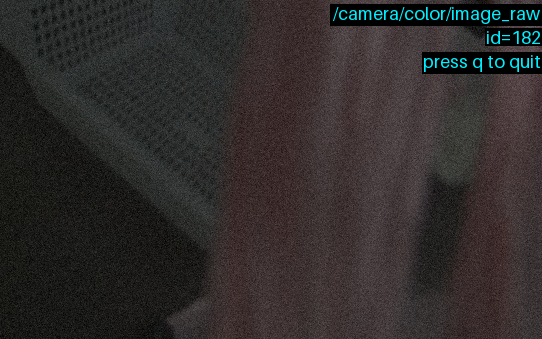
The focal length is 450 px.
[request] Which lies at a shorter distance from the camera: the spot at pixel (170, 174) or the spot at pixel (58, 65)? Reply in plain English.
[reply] Of the two, the spot at pixel (170, 174) and the spot at pixel (58, 65), the one nearest the camera is the spot at pixel (170, 174).
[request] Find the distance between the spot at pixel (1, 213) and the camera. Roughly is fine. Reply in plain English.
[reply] Seen from the camera, the spot at pixel (1, 213) lies at a depth of 42 cm.
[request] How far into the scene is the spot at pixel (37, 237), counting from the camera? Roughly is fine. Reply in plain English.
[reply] The spot at pixel (37, 237) sits 42 cm from the camera.
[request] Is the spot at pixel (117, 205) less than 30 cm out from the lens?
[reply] nope
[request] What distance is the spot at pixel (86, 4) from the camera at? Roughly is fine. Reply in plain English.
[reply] The depth of the spot at pixel (86, 4) is 49 cm.
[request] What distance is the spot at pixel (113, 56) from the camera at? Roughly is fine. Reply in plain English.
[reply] The distance between the lens and the spot at pixel (113, 56) is 55 cm.
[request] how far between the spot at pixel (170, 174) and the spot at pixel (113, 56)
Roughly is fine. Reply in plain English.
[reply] The distance of the spot at pixel (170, 174) from the spot at pixel (113, 56) is about 25 cm.
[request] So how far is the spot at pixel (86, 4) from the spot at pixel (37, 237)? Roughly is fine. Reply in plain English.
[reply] Measured in 3D, the distance from the spot at pixel (86, 4) to the spot at pixel (37, 237) is 23 cm.
